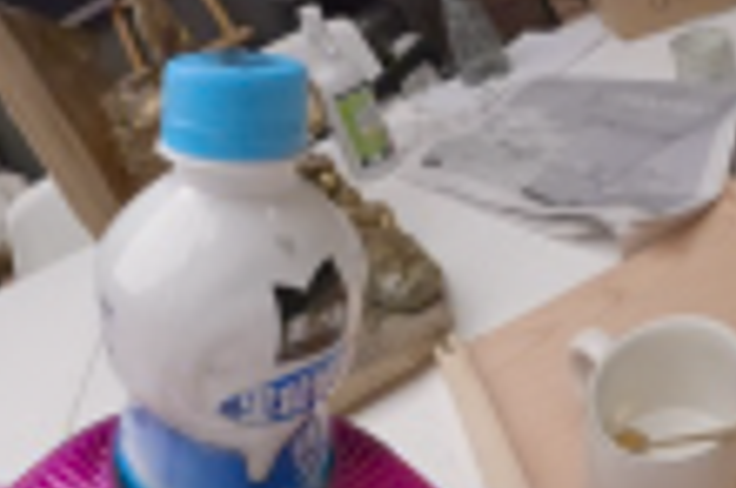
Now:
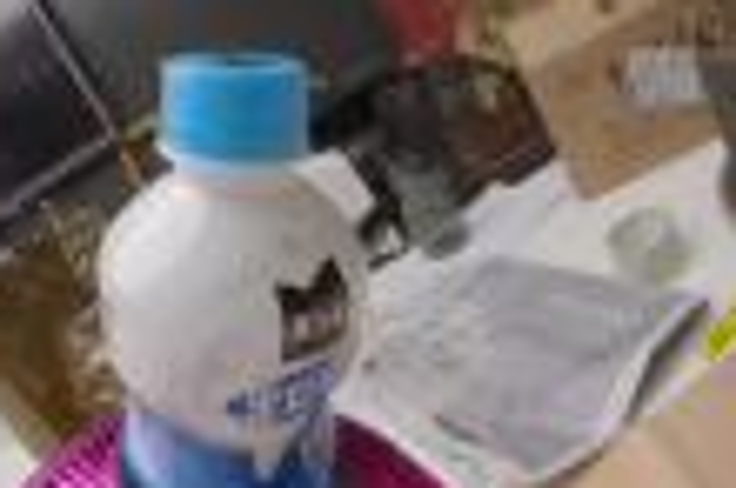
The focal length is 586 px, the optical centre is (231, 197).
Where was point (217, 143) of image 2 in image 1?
moved
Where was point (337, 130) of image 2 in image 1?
[344, 6]
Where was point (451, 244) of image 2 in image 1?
[493, 73]
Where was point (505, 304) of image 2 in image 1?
[569, 106]
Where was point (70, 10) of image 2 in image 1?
out of view
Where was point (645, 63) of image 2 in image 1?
out of view
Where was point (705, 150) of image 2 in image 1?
out of view
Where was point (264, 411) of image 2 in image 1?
moved
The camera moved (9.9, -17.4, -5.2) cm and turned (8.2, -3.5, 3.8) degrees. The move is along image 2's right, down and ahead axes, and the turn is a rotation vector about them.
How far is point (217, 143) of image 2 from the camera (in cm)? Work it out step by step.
In image 1: it moved, so can't triangulate
Depth by eye ≈ 9.0 cm
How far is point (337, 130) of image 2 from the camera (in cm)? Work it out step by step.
In image 1: (344, 6)
Lens distortion: too large to triangulate
Depth by eye ≈ 224.3 cm
